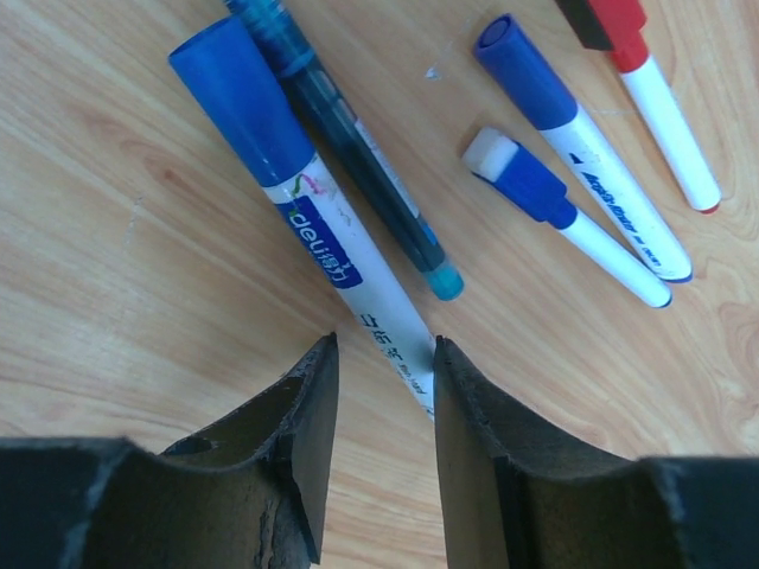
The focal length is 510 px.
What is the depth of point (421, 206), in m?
0.141
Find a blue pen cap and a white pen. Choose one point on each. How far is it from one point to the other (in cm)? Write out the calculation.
Blue pen cap: pixel (218, 64), depth ~ 9.5 cm
White pen: pixel (497, 159), depth ~ 13.2 cm
Gap in the image plane ~ 6.0 cm
Depth gap = 13.2 - 9.5 = 3.7 cm
Straight-line distance = sqrt(gap in the image plane**2 + depth gap**2) = sqrt(6.0**2 + 3.7**2) = 7.0 cm
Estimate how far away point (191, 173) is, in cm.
11.5
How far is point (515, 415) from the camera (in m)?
0.091
